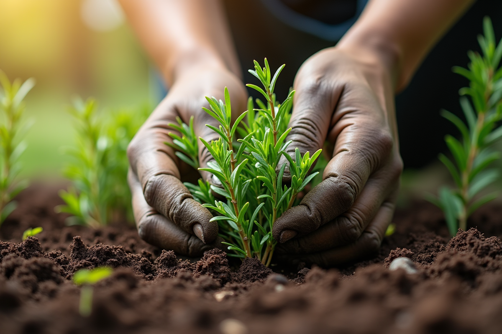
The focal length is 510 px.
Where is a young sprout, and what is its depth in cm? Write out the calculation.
Location: (247, 168)
Endpoints: (247, 256), (255, 61)
Span in pixels = √((255 - 247)² + (256 - 61)²) = 195 px
True span ≈ 14.5 cm
Depth = focal length · true span / span in pixels = 510 · 14.5 / 195 = 37.9 cm
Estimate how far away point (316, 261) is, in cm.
40.1
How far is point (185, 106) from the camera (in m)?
0.45
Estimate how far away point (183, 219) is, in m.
0.38
